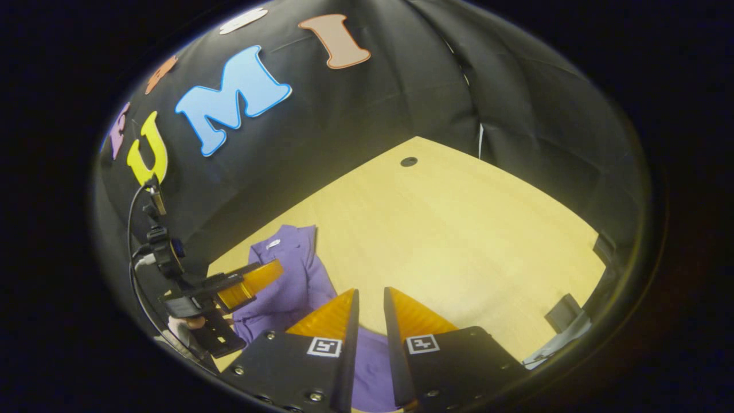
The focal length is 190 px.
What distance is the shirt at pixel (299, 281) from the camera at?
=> 319 mm
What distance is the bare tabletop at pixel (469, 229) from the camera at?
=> 294 mm
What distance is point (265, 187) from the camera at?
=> 574 mm
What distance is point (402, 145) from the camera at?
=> 653 mm
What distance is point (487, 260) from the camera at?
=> 237 mm
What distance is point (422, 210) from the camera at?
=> 380 mm
